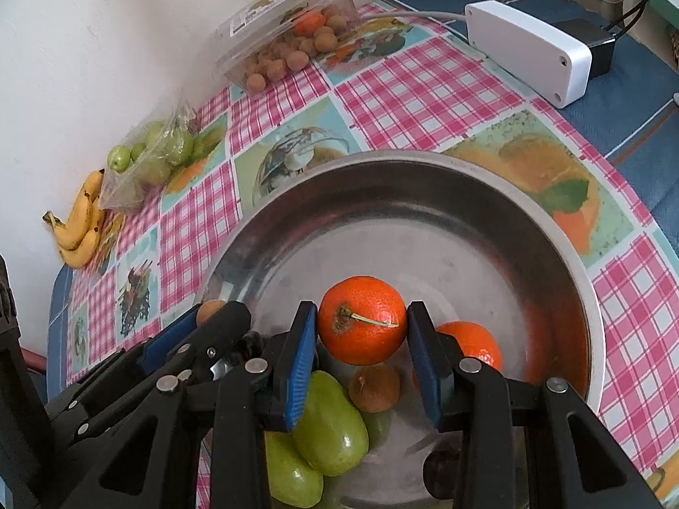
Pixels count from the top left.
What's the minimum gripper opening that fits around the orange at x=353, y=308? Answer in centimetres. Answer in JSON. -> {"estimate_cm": 3.4}
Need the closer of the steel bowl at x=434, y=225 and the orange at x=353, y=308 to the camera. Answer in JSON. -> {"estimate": "orange"}
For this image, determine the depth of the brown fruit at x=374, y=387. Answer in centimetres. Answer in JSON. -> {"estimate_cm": 12.6}
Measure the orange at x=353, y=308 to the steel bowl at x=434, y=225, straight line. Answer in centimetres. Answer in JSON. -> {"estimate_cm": 8.0}
